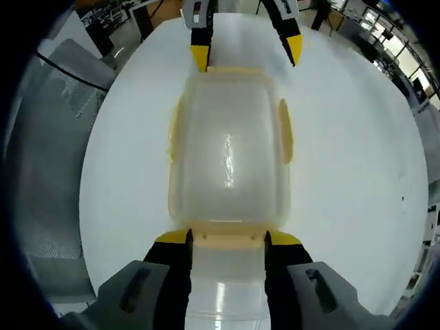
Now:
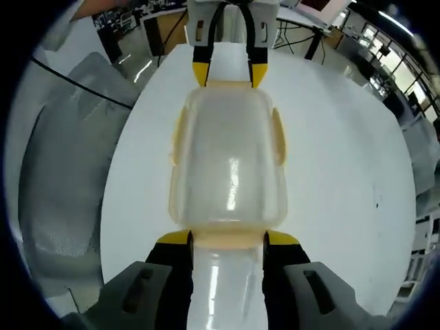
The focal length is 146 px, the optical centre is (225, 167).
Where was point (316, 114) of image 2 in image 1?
[337, 84]
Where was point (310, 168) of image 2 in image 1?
[340, 153]
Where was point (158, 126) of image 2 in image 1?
[131, 107]
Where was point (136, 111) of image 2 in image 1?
[110, 94]
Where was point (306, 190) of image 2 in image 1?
[337, 184]
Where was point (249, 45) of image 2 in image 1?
moved
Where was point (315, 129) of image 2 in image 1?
[339, 102]
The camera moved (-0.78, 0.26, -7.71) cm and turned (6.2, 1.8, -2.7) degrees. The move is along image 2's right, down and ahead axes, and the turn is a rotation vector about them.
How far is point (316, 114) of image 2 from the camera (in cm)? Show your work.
In image 1: (337, 84)
Lens distortion: too large to triangulate
Depth ≈ 26.3 cm
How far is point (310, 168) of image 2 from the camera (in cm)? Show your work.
In image 1: (340, 153)
Lens distortion: too large to triangulate
Depth ≈ 22.1 cm
